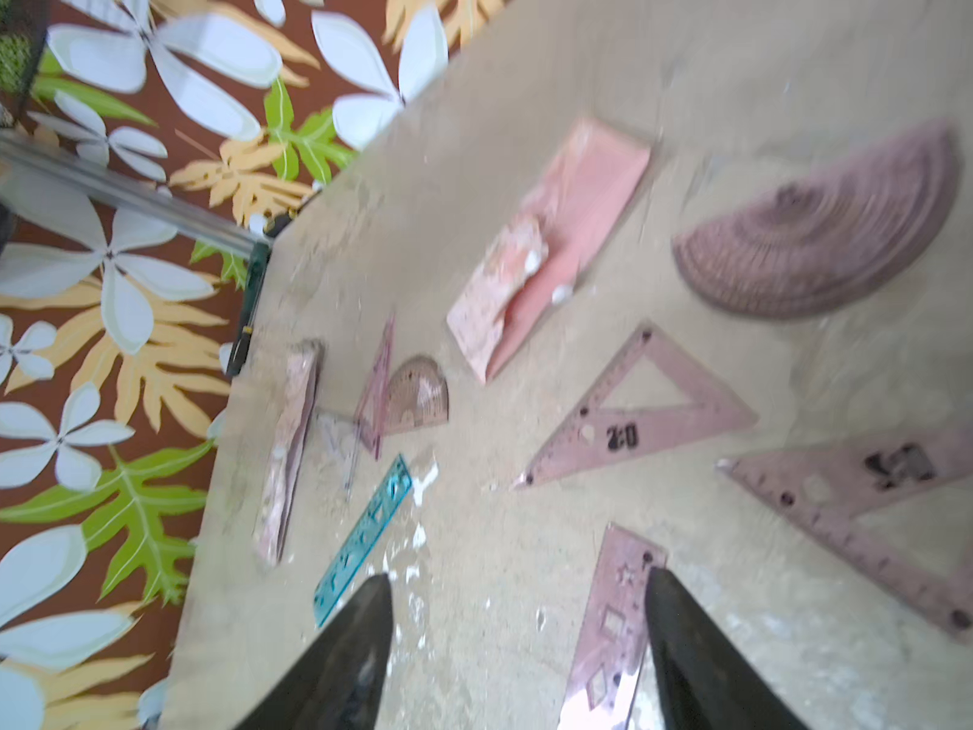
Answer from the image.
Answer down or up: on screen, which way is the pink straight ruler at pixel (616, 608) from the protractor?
down
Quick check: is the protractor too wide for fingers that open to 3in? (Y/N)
N.
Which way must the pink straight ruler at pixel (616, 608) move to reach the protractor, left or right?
right
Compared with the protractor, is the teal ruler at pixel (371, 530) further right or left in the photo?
left
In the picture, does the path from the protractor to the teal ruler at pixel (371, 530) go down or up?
down
